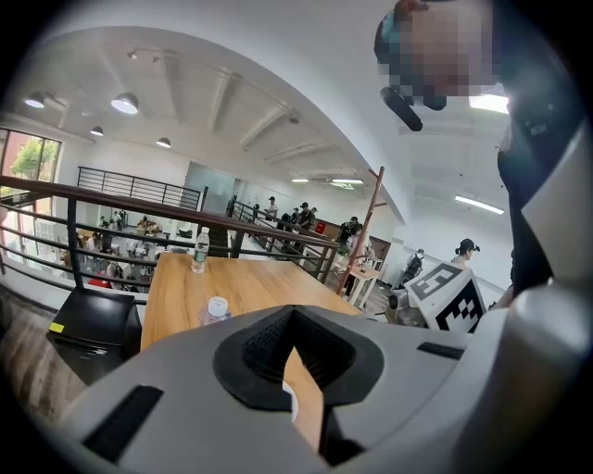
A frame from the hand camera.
Q: Is it the case that the spot at column 289, row 291 lies farther from the camera than the spot at column 401, row 202? Answer yes or no.
A: No.
Q: Now find how far the spot at column 401, row 202 is from the spot at column 199, row 149. Reply in plain English.
A: The distance from the spot at column 199, row 149 to the spot at column 401, row 202 is 21.7 ft.
Q: I'm checking: the spot at column 177, row 189 further than 30 ft from the camera? Answer yes or no.
A: No.
Q: Let me know the depth of the spot at column 219, row 270. Reply in plain English.
A: The z-distance from the camera to the spot at column 219, row 270 is 2.3 ft.
Q: What's the z-distance of the spot at column 199, row 149 from the camera? Reply in plain English.
A: In camera coordinates, the spot at column 199, row 149 has a depth of 13.5 ft.
